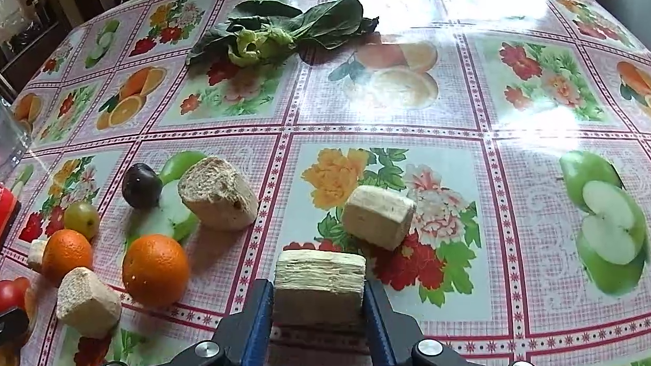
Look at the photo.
Prompt: Fingers open to 1.9 in. Is the beige cut chunk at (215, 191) too wide for them? Yes or no?
Response: No

Prompt: Horizontal direction for moving the beige cut chunk to the green fruit at (81, 216)? (left/right)
Response: Left

